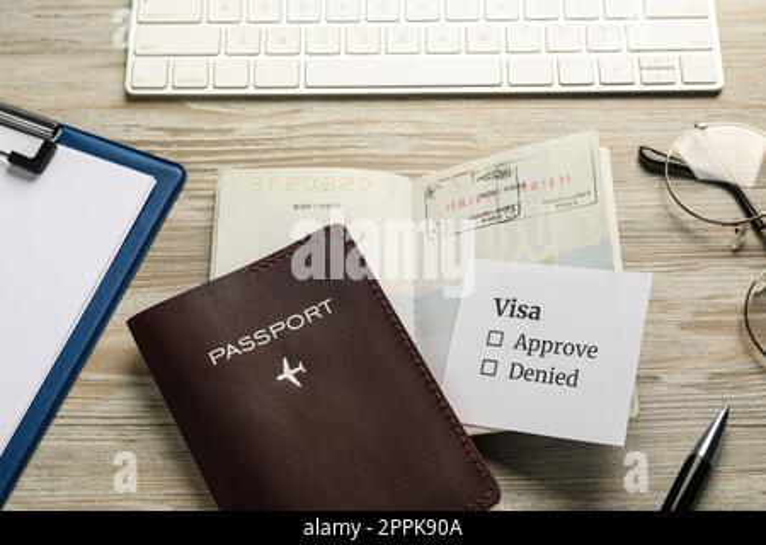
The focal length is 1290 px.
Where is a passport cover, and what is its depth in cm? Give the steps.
Location: (308, 390)
Opposite edges: (159, 305), (496, 499)
Span in pixels = √((496 - 159)² + (499 - 305)²) = 389 px
Physical span ≈ 16.0 cm
Depth = focal length · physical span / span in pixels = 1290 · 16.0 / 389 = 53.1 cm
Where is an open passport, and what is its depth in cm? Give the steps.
Location: (433, 223)
Opposite edges: (215, 234), (613, 213)
Span in pixels = √((613 - 215)² + (234 - 213)²) = 399 px
Physical span ≈ 17.6 cm
Depth = focal length · physical span / span in pixels = 1290 · 17.6 / 399 = 56.9 cm
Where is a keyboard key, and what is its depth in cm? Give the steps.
Location: (404, 72)
Opposite edges: (307, 74), (501, 72)
Span in pixels = √((501 - 307)² + (74 - 72)²) = 194 px
Physical span ≈ 9.0 cm
Depth = focal length · physical span / span in pixels = 1290 · 9.0 / 194 = 59.8 cm
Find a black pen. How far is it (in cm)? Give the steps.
Location: (697, 467)
Opposite edges: (674, 510), (727, 407)
Span in pixels = √((727 - 674)² + (510 - 407)²) = 116 px
Physical span ≈ 4.7 cm
Depth = focal length · physical span / span in pixels = 1290 · 4.7 / 116 = 52.3 cm
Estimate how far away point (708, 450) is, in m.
0.53
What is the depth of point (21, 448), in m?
0.54
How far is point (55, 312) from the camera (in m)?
0.56
